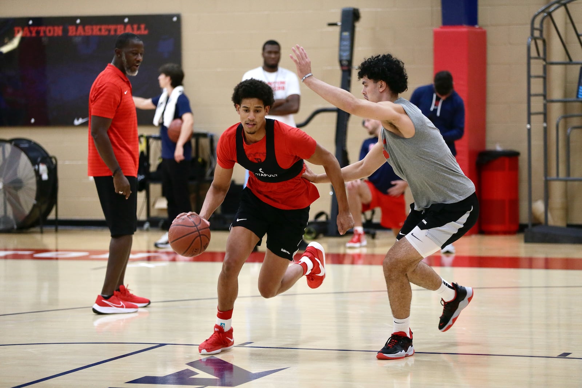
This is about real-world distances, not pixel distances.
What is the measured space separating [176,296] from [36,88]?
967 centimetres

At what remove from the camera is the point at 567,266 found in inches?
466

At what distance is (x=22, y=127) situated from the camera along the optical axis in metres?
19.0

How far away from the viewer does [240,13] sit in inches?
712

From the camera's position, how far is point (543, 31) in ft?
55.2

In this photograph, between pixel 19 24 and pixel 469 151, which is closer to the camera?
pixel 469 151

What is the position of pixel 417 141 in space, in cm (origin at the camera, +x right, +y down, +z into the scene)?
(59, -25, 652)

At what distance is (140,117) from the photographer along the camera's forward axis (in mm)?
18359

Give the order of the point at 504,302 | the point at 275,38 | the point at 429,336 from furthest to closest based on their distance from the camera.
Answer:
1. the point at 275,38
2. the point at 504,302
3. the point at 429,336

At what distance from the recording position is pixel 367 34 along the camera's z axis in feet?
57.0

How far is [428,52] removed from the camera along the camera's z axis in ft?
56.1

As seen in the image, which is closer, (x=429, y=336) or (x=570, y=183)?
(x=429, y=336)

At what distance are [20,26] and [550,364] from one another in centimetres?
1395

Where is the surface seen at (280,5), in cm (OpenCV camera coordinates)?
(-14, -240, 1781)

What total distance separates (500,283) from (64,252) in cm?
549

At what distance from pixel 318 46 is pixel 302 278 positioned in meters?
6.63

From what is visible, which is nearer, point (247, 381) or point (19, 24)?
point (247, 381)

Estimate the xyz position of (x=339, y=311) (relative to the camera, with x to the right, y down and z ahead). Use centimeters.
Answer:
(30, 72, 864)

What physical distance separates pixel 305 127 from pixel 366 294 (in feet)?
25.8

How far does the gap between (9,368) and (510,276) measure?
5.57 m

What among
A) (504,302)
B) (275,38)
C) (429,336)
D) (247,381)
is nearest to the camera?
(247,381)

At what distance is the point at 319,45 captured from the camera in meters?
17.6

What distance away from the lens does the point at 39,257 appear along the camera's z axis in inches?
532
